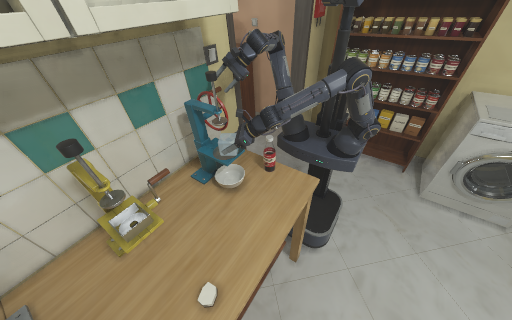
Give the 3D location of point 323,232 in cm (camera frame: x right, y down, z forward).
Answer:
(48.0, 51.6, 138.9)

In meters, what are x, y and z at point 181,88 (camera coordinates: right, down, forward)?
(-0.348, -0.334, 0.912)

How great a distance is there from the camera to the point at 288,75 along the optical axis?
3.419 feet

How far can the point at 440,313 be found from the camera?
1213 millimetres

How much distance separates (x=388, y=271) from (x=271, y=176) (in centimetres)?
120.7

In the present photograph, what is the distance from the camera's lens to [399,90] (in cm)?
178.6

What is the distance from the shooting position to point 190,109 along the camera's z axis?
77.9cm

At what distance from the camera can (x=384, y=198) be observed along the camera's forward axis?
6.185ft

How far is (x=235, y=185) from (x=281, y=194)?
0.216m

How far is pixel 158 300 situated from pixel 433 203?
2.298 meters

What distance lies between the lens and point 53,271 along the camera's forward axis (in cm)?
68.7

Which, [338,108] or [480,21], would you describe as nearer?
[338,108]

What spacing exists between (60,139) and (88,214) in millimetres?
317

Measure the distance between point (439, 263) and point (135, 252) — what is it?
1966 millimetres

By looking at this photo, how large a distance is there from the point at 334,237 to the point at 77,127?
1744 mm

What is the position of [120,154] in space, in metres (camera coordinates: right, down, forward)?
(-0.547, -0.022, 0.788)

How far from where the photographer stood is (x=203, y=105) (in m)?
0.751

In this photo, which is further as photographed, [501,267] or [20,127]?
[501,267]

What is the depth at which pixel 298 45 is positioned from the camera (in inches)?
73.87

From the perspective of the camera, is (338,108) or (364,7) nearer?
(338,108)

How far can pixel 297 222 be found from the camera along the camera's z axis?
115.5 cm

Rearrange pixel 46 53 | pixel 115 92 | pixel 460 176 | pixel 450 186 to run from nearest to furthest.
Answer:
pixel 46 53, pixel 115 92, pixel 460 176, pixel 450 186

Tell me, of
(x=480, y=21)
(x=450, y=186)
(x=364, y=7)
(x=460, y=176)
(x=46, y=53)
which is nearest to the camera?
(x=46, y=53)
